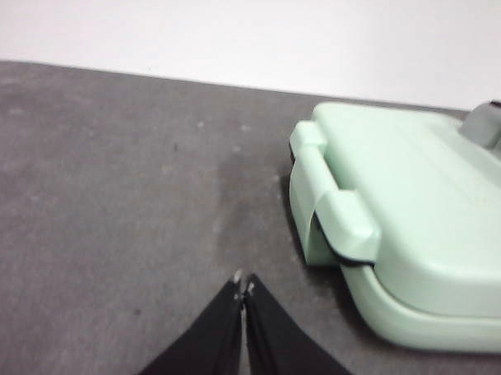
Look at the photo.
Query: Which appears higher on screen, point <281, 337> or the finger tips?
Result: the finger tips
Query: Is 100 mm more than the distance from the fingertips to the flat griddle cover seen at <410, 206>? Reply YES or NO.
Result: NO
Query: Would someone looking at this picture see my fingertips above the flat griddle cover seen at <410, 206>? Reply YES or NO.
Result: NO
